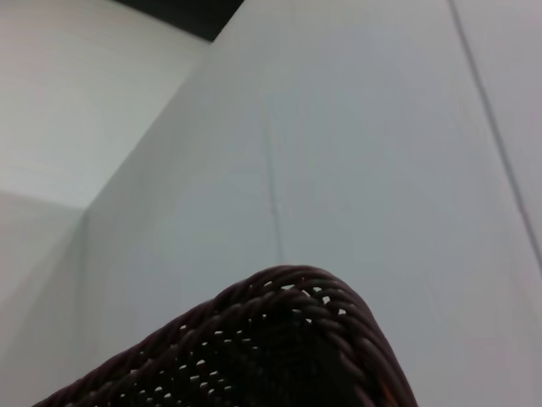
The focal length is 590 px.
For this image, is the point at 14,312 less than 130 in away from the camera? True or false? true
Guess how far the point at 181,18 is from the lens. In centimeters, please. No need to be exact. about 252 cm
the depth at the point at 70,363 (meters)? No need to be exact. about 1.44 m
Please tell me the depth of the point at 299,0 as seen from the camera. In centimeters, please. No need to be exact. about 111 cm
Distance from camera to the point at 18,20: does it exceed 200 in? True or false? false
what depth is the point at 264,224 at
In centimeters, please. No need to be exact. about 97 cm
